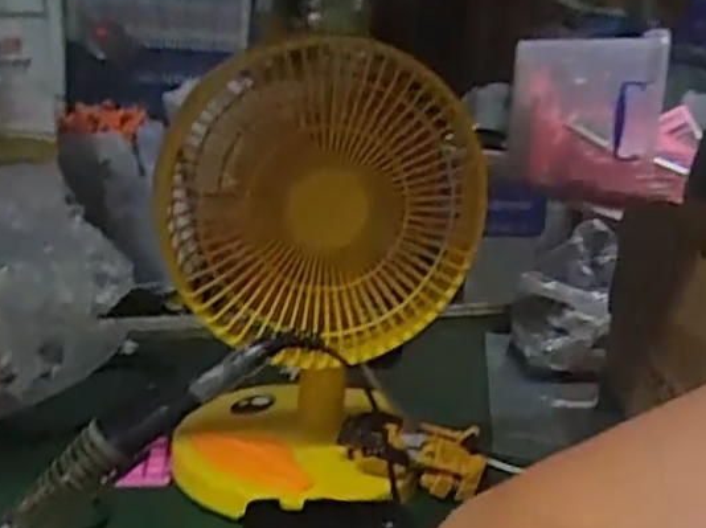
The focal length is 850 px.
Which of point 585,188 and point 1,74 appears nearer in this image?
point 1,74

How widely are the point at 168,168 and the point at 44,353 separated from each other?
34.6 centimetres

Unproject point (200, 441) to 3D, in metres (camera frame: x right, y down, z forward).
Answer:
(-0.115, 0.134, 0.635)

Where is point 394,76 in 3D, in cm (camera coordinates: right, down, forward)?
(2.8, -12.4, 56.1)

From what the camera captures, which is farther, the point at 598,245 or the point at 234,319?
the point at 598,245

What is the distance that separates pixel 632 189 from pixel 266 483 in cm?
149.0

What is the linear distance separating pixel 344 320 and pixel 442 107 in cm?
15.9

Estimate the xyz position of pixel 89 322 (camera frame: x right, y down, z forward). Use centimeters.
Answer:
(-26.6, 5.9, 84.9)

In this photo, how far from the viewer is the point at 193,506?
0.61m

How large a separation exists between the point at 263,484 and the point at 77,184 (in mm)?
1338

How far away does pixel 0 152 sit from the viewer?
5.535ft

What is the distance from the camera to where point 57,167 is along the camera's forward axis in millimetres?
1704

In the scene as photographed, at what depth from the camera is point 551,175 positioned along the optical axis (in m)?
1.89

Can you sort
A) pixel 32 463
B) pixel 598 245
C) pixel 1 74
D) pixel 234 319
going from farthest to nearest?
pixel 1 74 → pixel 598 245 → pixel 32 463 → pixel 234 319

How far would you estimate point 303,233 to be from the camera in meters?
0.65

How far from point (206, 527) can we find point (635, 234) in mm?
487

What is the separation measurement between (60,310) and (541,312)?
1.734 feet

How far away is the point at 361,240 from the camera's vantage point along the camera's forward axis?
0.64m

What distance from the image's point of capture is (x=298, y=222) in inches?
25.23

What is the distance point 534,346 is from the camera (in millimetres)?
907

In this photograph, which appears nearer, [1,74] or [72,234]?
[72,234]

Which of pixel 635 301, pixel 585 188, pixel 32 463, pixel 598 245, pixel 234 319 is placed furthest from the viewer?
pixel 585 188

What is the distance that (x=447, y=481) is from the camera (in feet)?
2.05
